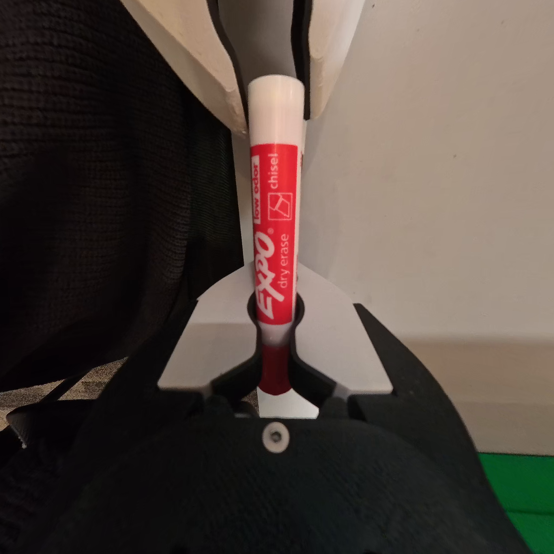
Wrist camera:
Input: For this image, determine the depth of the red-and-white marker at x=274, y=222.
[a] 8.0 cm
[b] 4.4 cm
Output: a
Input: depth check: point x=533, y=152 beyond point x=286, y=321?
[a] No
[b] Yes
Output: b
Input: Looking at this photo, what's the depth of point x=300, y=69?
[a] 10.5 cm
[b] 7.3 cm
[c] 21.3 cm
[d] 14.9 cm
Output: b
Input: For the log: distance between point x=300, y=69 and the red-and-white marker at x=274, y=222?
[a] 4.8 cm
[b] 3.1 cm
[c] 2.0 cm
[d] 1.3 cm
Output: a
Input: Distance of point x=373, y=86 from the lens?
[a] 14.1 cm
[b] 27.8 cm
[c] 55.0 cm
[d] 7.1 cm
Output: a
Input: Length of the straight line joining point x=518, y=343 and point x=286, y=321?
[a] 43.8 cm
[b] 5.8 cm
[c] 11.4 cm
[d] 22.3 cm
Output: d
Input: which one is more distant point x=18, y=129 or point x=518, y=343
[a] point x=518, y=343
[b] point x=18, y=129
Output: a
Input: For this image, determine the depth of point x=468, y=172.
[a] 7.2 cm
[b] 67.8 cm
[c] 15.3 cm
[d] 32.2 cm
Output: c
